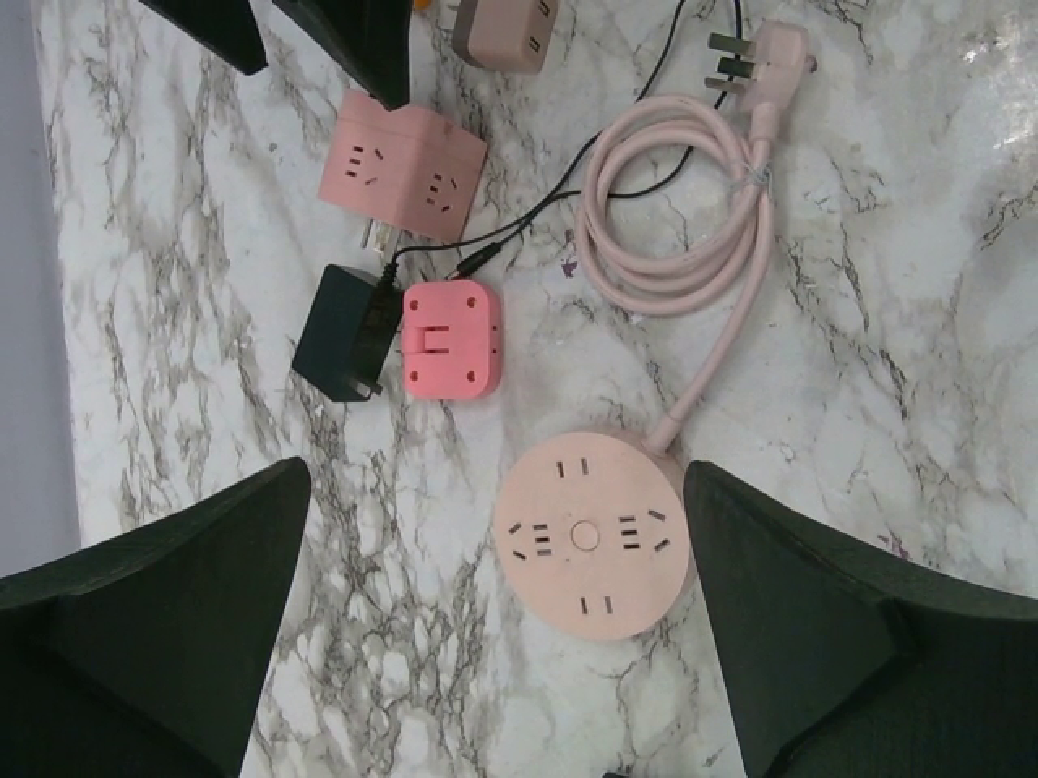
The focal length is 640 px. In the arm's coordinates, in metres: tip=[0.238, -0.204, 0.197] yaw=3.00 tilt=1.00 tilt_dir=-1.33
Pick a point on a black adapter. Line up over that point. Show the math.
Black adapter: pixel (354, 316)
Going straight down, the gripper lands at: (698, 441)
Gap right in the image ≈ -0.186 m
Gap up in the image ≈ 0.069 m
Image right, in the arm's axes = (cos(yaw), sin(yaw)) = (cos(3.00), sin(3.00)) = (-0.990, 0.141)
Image up, in the arm's axes = (-sin(yaw), cos(yaw)) = (-0.141, -0.990)
Move = gap right · image right + gap up · image up = -0.186 · (-0.990, 0.141) + 0.069 · (-0.141, -0.990) = (0.174, -0.095) m
Goal = tip + move = (0.238, -0.204) + (0.174, -0.095) = (0.412, -0.299) m
Length of the move = √(0.174² + (-0.095)²) = 0.198 m
Lined up already (within 0.02 m)? 0.198 ≥ 0.02, so no
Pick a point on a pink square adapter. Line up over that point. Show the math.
Pink square adapter: pixel (451, 316)
Going straight down, the gripper lands at: (698, 441)
Gap right in the image ≈ -0.128 m
Gap up in the image ≈ 0.066 m
Image right, in the arm's axes = (cos(yaw), sin(yaw)) = (cos(3.00), sin(3.00)) = (-0.990, 0.141)
Image up, in the arm's axes = (-sin(yaw), cos(yaw)) = (-0.141, -0.990)
Move = gap right · image right + gap up · image up = -0.128 · (-0.990, 0.141) + 0.066 · (-0.141, -0.990) = (0.117, -0.083) m
Goal = tip + move = (0.238, -0.204) + (0.117, -0.083) = (0.355, -0.287) m
Length of the move = √(0.117² + (-0.083)²) = 0.143 m
Lined up already (within 0.02 m)? 0.143 ≥ 0.02, so no
